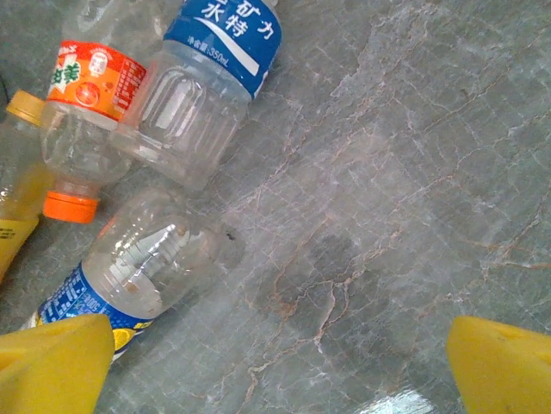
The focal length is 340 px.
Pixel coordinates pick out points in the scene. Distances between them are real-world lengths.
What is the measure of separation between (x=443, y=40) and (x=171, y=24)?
0.181 metres

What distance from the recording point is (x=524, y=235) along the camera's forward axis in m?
0.207

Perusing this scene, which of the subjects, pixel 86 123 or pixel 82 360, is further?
pixel 86 123

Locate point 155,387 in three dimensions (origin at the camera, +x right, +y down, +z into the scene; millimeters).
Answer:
(-85, 126, 229)

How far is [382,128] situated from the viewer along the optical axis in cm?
22.9

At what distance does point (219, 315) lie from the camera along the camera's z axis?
0.229 meters

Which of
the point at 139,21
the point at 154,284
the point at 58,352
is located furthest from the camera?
the point at 139,21

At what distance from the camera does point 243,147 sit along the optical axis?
243 millimetres

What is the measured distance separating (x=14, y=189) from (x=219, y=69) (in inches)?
6.26

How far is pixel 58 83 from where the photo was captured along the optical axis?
205mm

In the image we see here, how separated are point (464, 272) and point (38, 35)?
1.243ft

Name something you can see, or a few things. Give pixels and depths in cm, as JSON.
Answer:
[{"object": "blue-and-yellow label", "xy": [84, 300], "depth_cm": 18.1}]

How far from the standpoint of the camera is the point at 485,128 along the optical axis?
219 mm

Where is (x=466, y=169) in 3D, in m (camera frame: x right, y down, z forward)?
(0.122, -0.023, 0.218)

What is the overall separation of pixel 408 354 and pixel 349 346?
0.036 m

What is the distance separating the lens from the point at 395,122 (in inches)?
9.00

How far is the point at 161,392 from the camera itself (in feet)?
0.748

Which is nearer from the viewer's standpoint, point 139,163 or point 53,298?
point 53,298
